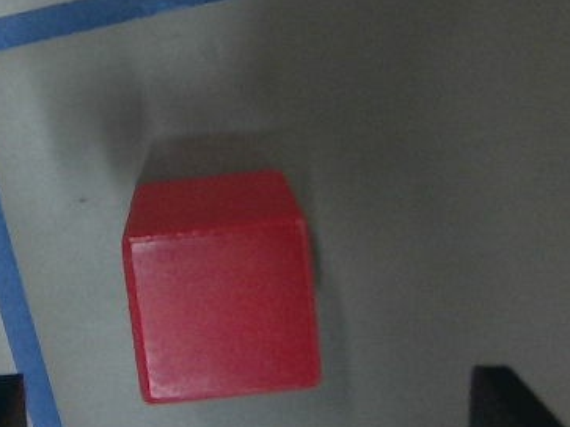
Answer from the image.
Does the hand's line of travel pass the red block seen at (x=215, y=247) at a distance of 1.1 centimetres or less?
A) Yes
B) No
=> B)
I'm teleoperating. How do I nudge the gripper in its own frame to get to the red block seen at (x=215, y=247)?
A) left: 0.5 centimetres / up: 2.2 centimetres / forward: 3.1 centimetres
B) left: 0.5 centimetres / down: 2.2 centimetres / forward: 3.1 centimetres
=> A)
